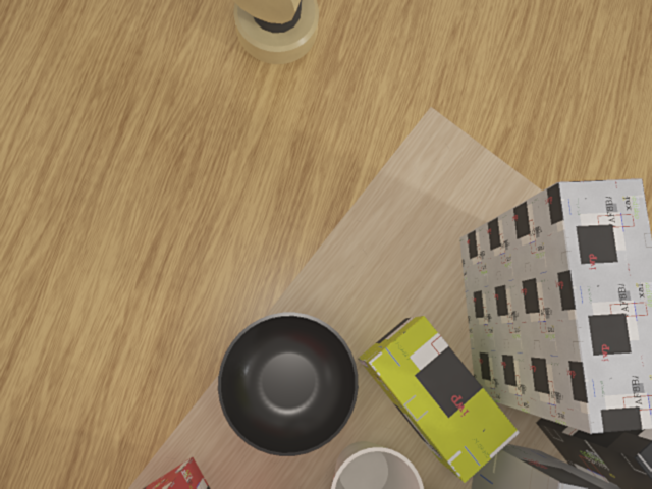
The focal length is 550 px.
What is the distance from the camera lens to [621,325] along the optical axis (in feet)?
1.179

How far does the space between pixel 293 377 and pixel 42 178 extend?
331 millimetres

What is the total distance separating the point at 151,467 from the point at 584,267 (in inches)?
16.88

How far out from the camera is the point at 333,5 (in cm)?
62.4

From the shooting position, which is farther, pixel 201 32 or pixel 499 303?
pixel 201 32

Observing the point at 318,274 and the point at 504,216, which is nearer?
the point at 504,216

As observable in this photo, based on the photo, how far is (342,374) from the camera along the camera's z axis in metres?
0.542

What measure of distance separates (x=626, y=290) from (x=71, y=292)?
49.3 centimetres

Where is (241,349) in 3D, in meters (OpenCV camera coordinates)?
(-0.082, 0.103, 0.538)

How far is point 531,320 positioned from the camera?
1.393 feet

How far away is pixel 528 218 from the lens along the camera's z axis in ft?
1.381

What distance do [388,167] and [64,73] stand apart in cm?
36.2

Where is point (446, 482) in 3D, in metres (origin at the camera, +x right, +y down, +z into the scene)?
(0.120, 0.237, 0.548)

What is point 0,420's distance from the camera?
1.744ft

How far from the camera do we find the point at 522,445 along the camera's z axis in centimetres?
55.9

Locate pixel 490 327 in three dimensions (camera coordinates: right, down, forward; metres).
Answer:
(0.153, 0.077, 0.512)

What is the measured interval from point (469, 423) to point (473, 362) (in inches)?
3.87

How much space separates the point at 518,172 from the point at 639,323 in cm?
27.8

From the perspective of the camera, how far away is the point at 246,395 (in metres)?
0.541

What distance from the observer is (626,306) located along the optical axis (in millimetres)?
362

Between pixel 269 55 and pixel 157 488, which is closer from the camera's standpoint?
pixel 157 488
